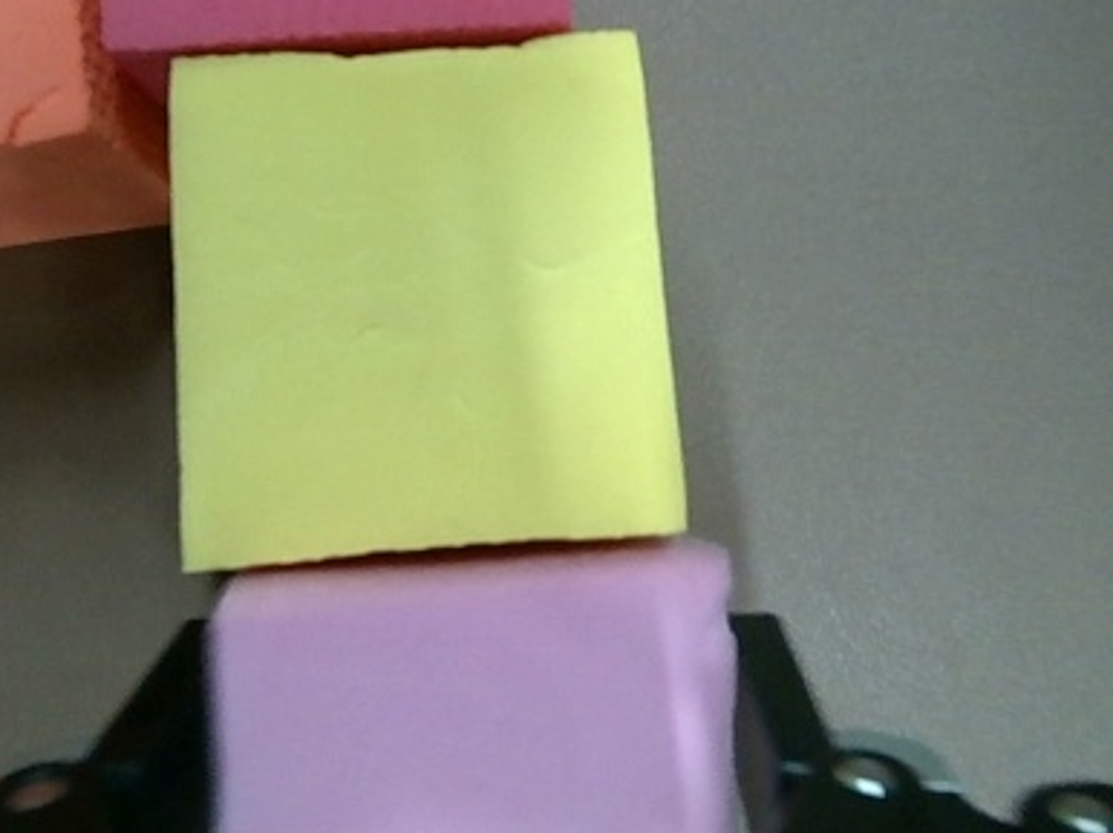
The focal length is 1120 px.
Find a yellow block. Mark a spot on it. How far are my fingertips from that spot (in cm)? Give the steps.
Where the fingertips would meet: at (484, 661), depth ≈ 16.4 cm
Yellow block: at (425, 358), depth ≈ 13.4 cm
Ahead = object depth - fingertip depth = 13.4 - 16.4 = -3.0 cm
Right of the fingertips ≈ -0.5 cm
Down from the fingertips ≈ -4.7 cm
Straight-line distance = sqrt(ahead^2 + right^2 + down^2) = sqrt((-3.0)^2 + (-0.5)^2 + (-4.7)^2) = 5.6 cm
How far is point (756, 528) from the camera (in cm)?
19.0
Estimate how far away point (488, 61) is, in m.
0.140
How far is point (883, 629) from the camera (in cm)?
18.8
